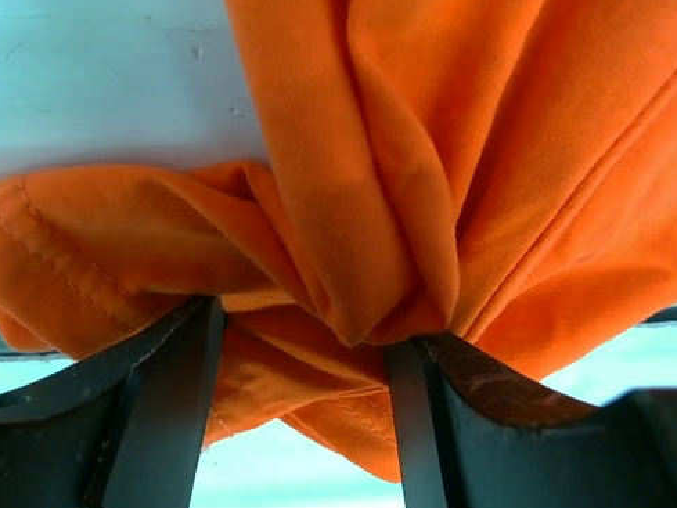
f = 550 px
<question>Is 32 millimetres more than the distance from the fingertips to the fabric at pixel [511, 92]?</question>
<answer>nope</answer>
